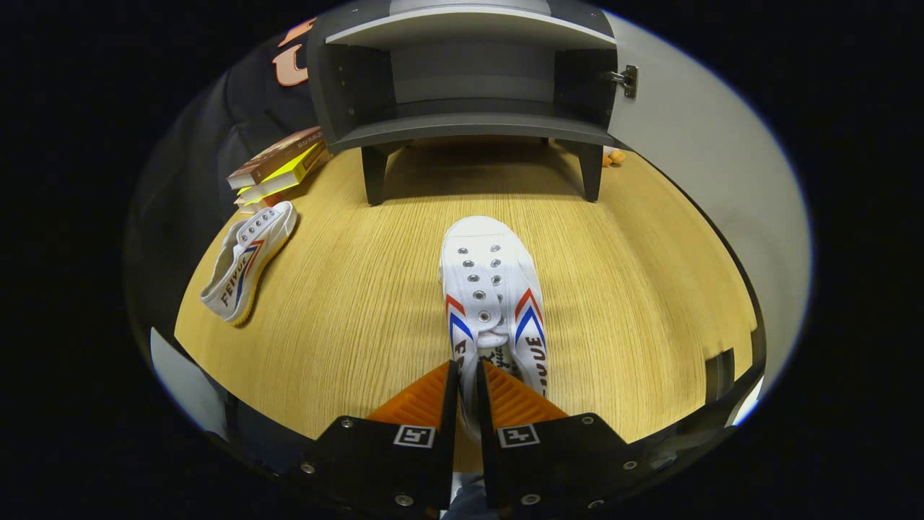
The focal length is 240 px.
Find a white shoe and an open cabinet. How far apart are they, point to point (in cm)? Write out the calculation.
White shoe: at (493, 303), depth ≈ 15.1 cm
Open cabinet: at (470, 123), depth ≈ 20.2 cm
Gap in the image plane ≈ 20.0 cm
Depth gap = 20.2 − 15.1 = 5.1 cm
Total distance = √(gap in the image plane² + depth gap²) = √(20.0² + 5.1²) = 20.6 cm
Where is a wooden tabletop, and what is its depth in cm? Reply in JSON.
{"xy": [635, 288], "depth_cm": 20.9}
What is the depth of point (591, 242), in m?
0.249
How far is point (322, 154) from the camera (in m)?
0.395
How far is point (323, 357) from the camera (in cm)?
17.2
